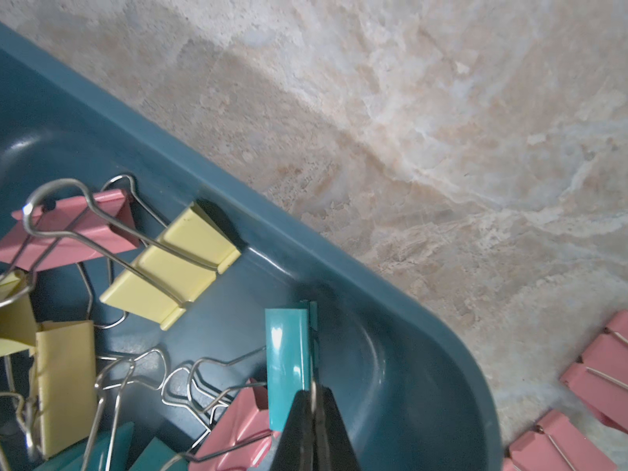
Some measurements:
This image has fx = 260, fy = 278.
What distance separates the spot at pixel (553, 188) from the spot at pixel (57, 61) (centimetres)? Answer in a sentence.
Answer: The 3D distance between the spot at pixel (553, 188) and the spot at pixel (57, 61) comes to 21.4 centimetres.
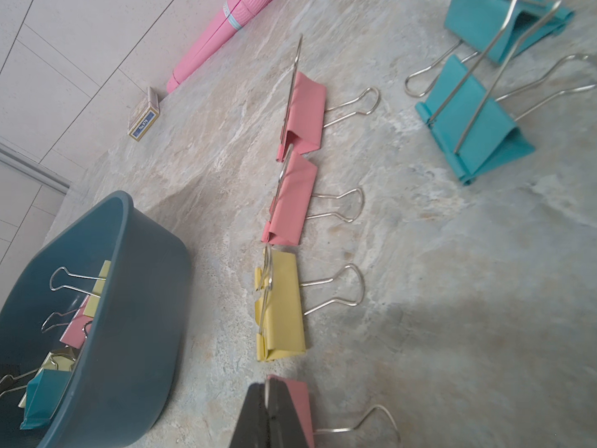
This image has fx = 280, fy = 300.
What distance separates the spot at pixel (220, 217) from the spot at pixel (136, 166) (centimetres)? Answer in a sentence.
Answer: The 3D distance between the spot at pixel (220, 217) and the spot at pixel (136, 166) comes to 25.7 centimetres.
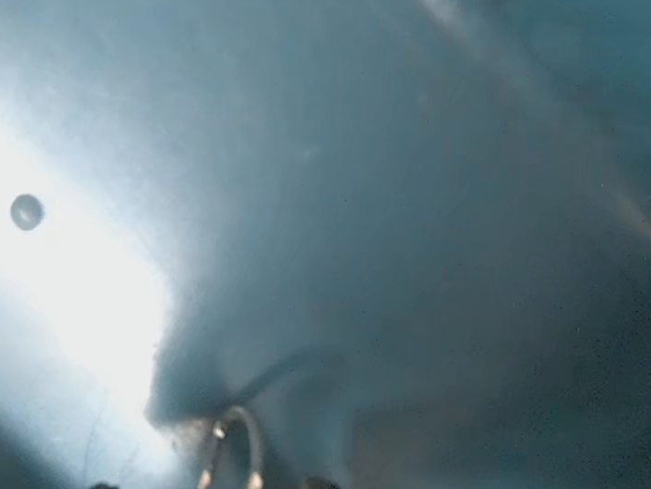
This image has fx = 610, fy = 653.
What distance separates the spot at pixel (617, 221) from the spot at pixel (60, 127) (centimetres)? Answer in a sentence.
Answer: The 3D distance between the spot at pixel (617, 221) and the spot at pixel (60, 127) comes to 8.2 centimetres.
